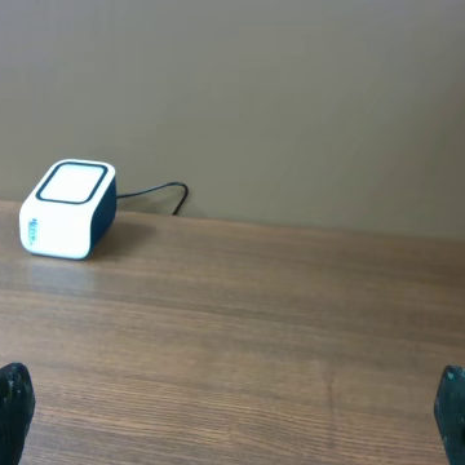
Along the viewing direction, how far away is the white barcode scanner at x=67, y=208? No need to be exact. 494 mm
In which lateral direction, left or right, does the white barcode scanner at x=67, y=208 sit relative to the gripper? left
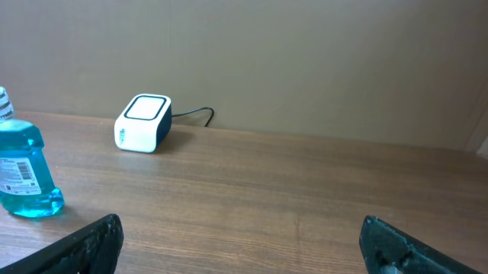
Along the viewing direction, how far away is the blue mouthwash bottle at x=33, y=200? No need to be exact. 322 mm
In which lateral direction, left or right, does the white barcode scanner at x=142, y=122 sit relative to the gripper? left
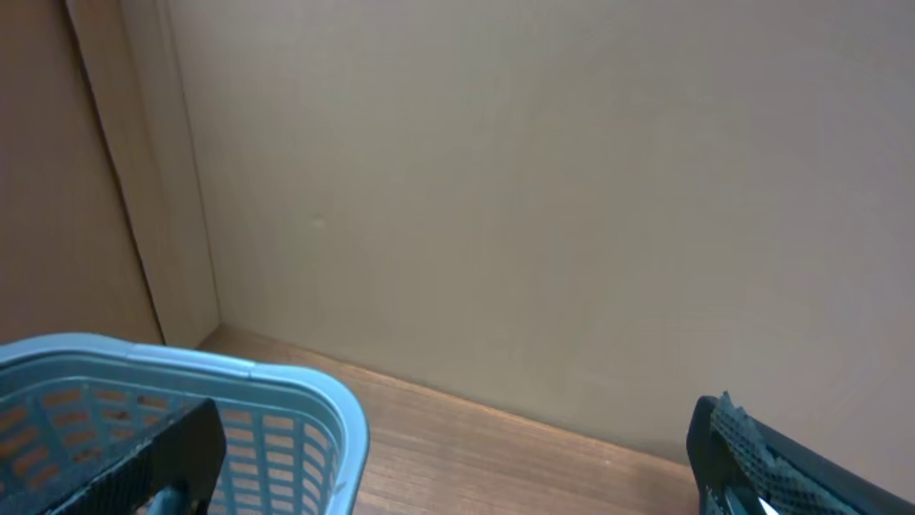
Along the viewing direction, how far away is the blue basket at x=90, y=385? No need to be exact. 378 mm
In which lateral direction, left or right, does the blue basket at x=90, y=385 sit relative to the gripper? left
